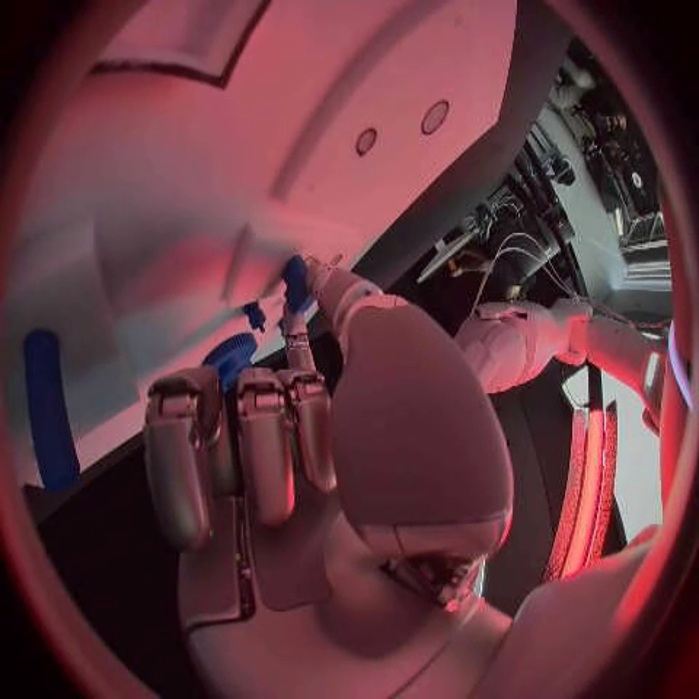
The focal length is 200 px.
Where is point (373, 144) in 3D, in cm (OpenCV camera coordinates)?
(1.5, -8.5, 8.0)

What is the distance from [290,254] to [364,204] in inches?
2.42

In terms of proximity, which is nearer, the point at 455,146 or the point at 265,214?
the point at 265,214

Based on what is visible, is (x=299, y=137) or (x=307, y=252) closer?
(x=299, y=137)

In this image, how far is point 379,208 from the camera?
0.148 m

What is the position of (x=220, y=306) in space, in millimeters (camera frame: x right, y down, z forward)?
(-83, -24, 116)

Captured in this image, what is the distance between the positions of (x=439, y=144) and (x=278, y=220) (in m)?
0.127

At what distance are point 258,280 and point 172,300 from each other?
0.053m

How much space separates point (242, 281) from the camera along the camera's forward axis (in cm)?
10.5

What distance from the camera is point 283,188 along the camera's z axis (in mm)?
75

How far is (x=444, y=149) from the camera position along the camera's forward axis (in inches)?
4.58

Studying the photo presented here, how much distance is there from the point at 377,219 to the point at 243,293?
0.126 metres

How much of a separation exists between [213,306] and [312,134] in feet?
0.324

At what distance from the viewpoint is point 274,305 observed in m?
0.178

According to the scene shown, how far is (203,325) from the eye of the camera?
0.380ft

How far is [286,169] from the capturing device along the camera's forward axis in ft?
0.219

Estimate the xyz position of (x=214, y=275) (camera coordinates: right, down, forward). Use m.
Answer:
(-0.070, -0.032, 0.090)

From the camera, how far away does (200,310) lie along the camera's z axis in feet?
0.335

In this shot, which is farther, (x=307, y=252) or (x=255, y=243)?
(x=307, y=252)

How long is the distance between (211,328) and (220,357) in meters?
0.034

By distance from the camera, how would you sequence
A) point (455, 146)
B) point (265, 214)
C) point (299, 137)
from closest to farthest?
point (299, 137) → point (265, 214) → point (455, 146)

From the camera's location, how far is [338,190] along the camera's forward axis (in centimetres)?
9.7

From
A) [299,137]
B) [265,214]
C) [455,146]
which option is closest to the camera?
[299,137]
